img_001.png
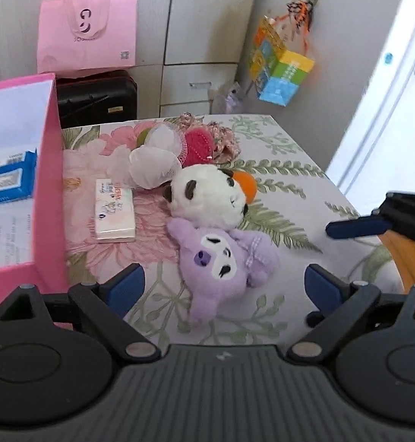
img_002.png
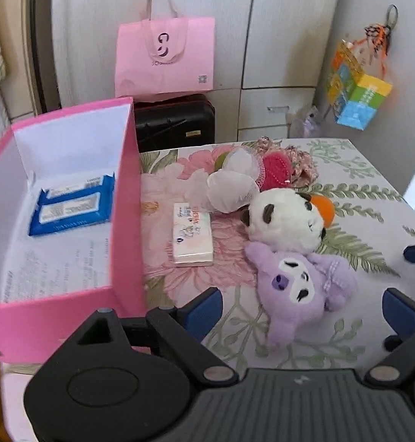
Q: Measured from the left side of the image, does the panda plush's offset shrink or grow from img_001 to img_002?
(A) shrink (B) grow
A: B
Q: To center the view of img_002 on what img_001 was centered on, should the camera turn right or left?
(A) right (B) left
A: A
